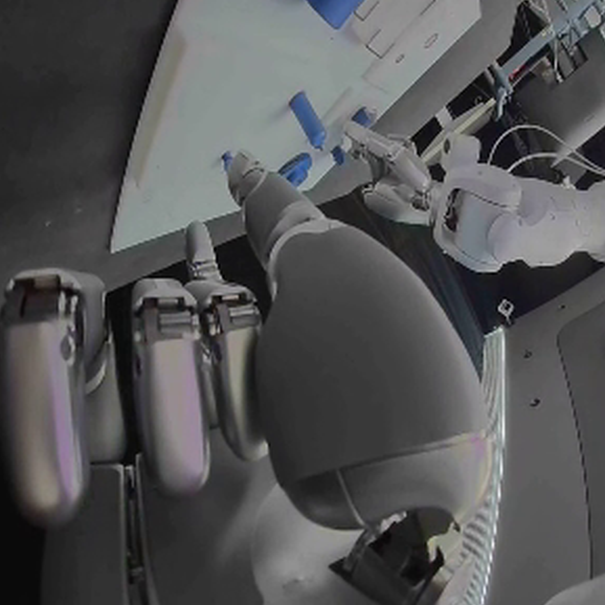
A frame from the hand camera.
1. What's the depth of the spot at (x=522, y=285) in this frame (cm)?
234.6 centimeters
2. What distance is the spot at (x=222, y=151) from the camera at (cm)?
21.1 centimeters
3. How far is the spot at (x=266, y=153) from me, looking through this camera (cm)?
26.1 centimeters
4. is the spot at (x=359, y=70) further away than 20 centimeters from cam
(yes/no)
yes
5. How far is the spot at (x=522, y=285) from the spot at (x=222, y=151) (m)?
3.103 meters
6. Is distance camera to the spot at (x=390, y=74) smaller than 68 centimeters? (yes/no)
yes
